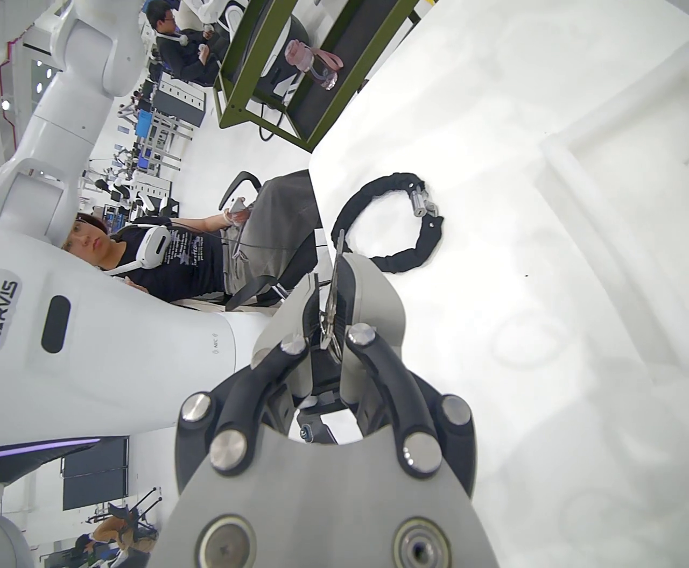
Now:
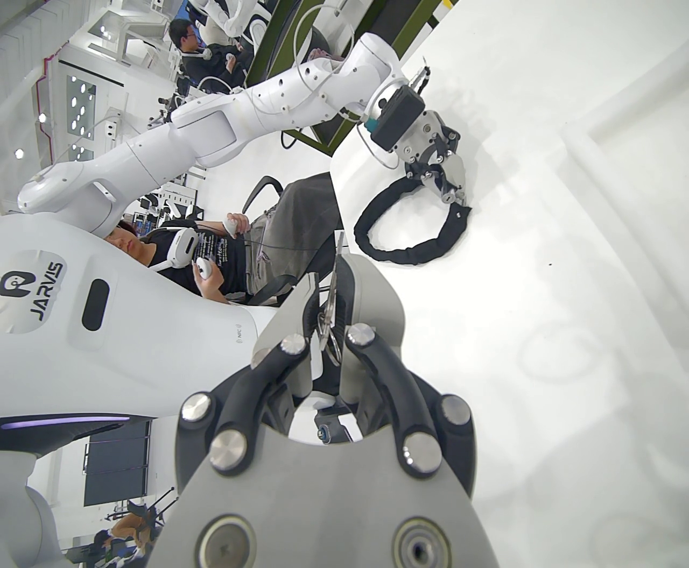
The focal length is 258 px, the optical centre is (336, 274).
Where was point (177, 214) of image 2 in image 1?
[151, 207]
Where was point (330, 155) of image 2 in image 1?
[310, 151]
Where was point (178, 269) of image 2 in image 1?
[148, 269]
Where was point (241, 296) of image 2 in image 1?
[219, 296]
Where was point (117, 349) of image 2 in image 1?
[81, 371]
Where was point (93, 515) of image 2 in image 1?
[74, 518]
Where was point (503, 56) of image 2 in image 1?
[484, 61]
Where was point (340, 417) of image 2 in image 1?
[322, 416]
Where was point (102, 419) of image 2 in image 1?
[71, 443]
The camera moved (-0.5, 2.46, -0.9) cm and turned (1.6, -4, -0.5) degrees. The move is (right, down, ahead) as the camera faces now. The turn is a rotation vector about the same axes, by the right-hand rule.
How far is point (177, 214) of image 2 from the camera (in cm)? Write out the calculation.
Same point in image 1: (151, 207)
Lens distortion: small
Corrected for the turn = (151, 207) rotated by (-1.6, 4, 0.5) degrees = (179, 216)
Parallax in x = 179 − 177 = 2 px, too small to triangulate
Estimated depth ≈ 513.4 cm
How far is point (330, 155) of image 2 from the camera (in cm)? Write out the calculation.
Same point in image 1: (310, 151)
Lens distortion: small
Corrected for the turn = (310, 151) rotated by (-1.6, 4, 0.5) degrees = (329, 160)
Parallax in y = 160 − 155 = 5 px, too small to triangulate
Estimated depth ≈ 107.0 cm
